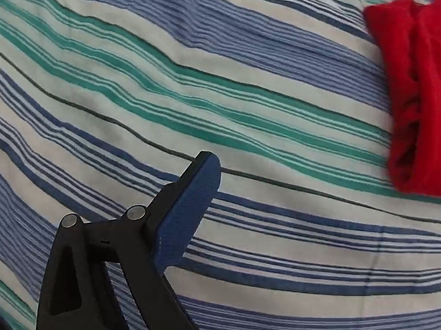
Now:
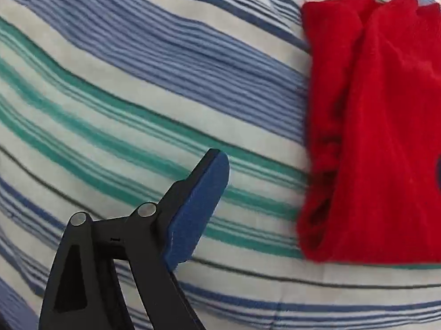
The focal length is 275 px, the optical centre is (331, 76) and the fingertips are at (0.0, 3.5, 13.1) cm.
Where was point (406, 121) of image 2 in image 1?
out of view
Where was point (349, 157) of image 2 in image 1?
[425, 119]
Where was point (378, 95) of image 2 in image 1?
[433, 74]
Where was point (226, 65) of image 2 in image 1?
[317, 54]
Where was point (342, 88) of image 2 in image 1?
[407, 68]
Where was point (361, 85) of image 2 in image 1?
[424, 67]
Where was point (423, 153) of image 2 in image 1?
out of view
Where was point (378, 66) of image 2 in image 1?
[431, 54]
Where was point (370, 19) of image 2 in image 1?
[418, 18]
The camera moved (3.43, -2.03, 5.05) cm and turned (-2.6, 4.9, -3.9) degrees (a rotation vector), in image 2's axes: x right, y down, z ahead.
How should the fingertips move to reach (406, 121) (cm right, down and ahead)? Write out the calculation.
Same point in image 1: out of view, so can't triangulate
Depth by eye: about 19.1 cm
Right of the camera: about 5.4 cm
Down from the camera: about 3.2 cm
Offset = (right, down, depth) - fingertips = (5.4, 3.2, 19.1) - (0.0, 3.5, 13.1) = (5.4, -0.3, 6.0) cm
Between the fingers? no
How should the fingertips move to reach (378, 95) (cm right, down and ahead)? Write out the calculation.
Same point in image 1: (433, 74)
Lens distortion: too large to triangulate
Depth by eye: about 18.7 cm
Right of the camera = (x - centre x) * depth / focal length = (378 - 331) * 18.7 / 275 = 3.2 cm
Down from the camera = (y - centre y) * depth / focal length = (95 - 76) * 18.7 / 275 = 1.3 cm
Offset = (right, down, depth) - fingertips = (3.2, 1.3, 18.7) - (0.0, 3.5, 13.1) = (3.2, -2.2, 5.6) cm
Between the fingers? no
